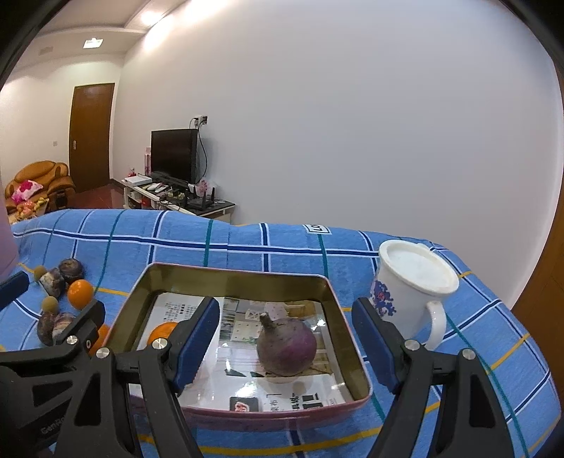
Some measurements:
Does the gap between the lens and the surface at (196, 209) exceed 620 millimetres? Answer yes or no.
Yes

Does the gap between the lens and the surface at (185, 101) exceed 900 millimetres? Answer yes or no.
Yes

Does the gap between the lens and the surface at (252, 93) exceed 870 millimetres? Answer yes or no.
Yes

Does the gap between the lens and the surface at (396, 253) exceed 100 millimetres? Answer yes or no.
Yes

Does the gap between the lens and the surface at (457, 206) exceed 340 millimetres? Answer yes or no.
Yes

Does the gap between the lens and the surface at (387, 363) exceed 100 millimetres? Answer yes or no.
No

